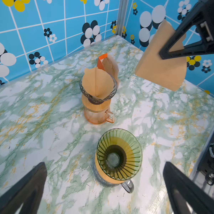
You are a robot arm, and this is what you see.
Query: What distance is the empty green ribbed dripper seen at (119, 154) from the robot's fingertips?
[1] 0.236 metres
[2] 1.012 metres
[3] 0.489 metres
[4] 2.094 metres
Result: 1
